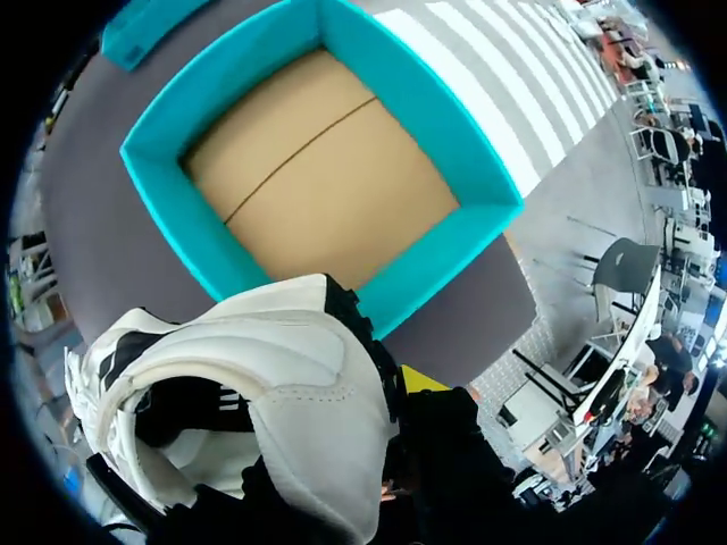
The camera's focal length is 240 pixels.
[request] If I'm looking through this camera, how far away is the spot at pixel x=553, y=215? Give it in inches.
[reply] 50.9
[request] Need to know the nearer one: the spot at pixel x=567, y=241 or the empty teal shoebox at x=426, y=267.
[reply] empty teal shoebox at x=426, y=267
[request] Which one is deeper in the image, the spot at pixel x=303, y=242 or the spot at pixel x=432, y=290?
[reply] spot at pixel x=303, y=242
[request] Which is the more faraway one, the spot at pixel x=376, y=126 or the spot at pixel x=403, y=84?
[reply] spot at pixel x=376, y=126
